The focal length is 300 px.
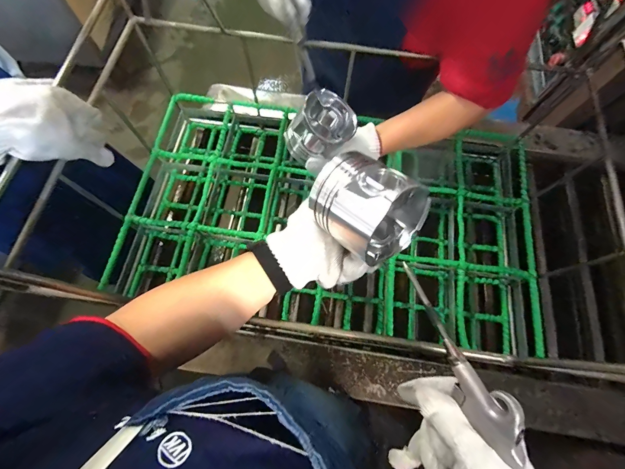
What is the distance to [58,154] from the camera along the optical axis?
15.49 inches

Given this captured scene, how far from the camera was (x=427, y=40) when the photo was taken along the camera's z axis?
48.1 centimetres

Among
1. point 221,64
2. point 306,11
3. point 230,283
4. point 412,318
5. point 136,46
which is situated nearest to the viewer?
point 230,283

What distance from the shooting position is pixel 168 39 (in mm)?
1676

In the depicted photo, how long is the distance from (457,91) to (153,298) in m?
0.542

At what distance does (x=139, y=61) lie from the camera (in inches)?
58.77

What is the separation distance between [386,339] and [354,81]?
0.498m

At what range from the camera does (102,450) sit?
16.7 cm

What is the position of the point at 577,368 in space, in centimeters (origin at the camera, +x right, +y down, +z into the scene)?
(26.0, 13.2, 29.1)

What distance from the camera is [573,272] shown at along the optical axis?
0.734m

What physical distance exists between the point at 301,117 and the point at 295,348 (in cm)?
41.8

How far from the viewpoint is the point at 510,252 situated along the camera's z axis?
2.135ft

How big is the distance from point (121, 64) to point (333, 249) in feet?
5.494

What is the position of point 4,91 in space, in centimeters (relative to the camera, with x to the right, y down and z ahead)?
(-36.2, -16.8, 34.9)

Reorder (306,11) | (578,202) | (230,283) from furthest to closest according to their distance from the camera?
(578,202), (306,11), (230,283)

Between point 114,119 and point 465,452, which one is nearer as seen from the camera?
point 465,452

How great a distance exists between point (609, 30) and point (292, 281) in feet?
2.901

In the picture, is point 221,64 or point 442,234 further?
point 221,64

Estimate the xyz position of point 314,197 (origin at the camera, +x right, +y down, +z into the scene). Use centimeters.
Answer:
(0.2, -3.9, 31.5)

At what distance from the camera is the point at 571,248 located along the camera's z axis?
758mm

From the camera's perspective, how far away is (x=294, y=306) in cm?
63.7

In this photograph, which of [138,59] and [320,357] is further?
[138,59]

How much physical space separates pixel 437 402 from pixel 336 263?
16.8 cm
